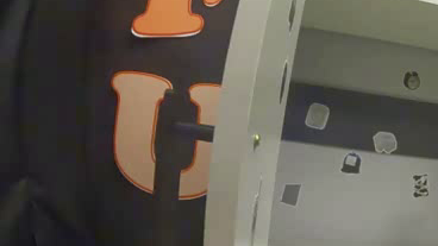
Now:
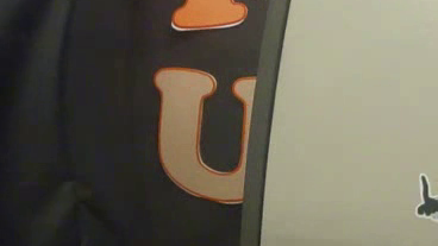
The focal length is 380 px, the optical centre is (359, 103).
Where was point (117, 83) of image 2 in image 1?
[74, 84]
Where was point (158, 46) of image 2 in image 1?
[117, 50]
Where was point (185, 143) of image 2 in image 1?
[139, 143]
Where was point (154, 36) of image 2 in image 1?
[113, 40]
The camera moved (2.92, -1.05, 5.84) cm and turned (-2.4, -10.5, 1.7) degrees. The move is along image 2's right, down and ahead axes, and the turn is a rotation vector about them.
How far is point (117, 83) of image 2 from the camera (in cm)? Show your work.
Same point in image 1: (74, 84)
Lens distortion: too large to triangulate
Depth by eye ≈ 73.1 cm
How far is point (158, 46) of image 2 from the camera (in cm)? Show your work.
Same point in image 1: (117, 50)
Lens distortion: too large to triangulate
Depth by eye ≈ 74.9 cm
